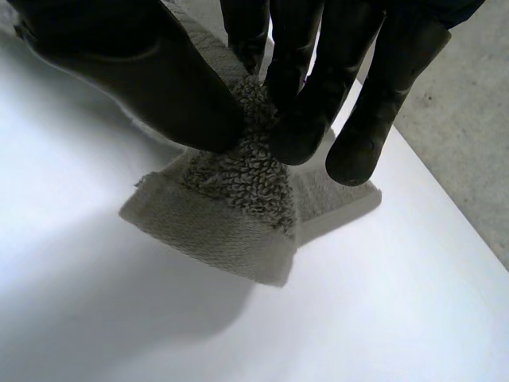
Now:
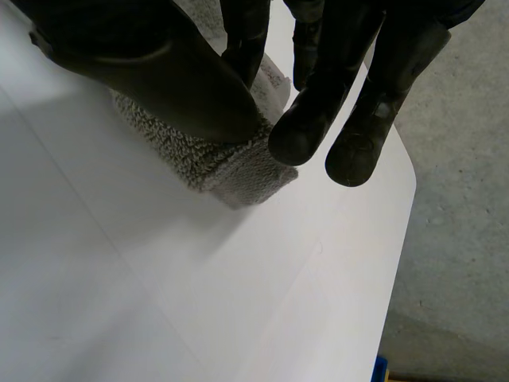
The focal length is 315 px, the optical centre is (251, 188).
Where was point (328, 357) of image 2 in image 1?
out of view
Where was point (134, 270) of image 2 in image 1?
out of view
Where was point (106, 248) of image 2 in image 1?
out of view
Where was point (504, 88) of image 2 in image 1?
out of view
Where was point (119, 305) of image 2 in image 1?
out of view
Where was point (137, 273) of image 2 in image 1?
out of view
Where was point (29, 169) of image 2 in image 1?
out of view
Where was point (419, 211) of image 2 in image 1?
out of view
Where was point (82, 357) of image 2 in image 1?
out of view
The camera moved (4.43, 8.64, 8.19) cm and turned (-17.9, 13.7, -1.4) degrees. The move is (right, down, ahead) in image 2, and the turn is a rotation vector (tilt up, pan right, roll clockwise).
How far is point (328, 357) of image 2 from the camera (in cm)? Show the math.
Same point in image 1: out of view, so can't triangulate
Depth ≈ 23.8 cm
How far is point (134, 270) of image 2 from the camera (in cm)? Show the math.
Same point in image 1: out of view, so can't triangulate
Depth ≈ 14.4 cm
